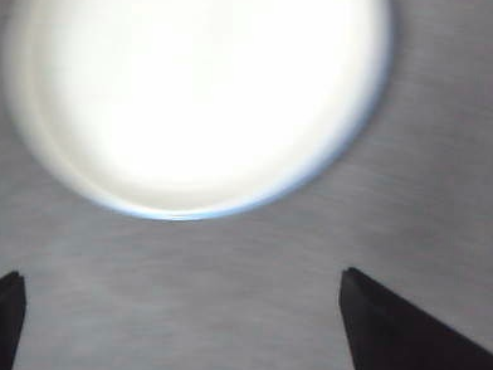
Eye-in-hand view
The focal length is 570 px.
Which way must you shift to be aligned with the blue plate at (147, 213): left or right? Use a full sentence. In this image, the blue plate at (147, 213) sits on the gripper's left.
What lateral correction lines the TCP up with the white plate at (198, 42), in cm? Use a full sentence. To be in line with the white plate at (198, 42), the fingertips should slide 0.9 cm to the right.
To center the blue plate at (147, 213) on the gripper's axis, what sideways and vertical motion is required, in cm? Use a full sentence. It's 1.9 cm to the left and 7.1 cm down in the gripper's frame.
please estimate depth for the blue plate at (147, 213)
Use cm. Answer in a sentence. The distance from the camera to the blue plate at (147, 213) comes out to 30.9 cm.
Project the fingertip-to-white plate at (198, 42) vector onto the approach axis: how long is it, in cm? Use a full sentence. The remaining forward travel before the fingers are even with the white plate at (198, 42) is 24.0 cm.
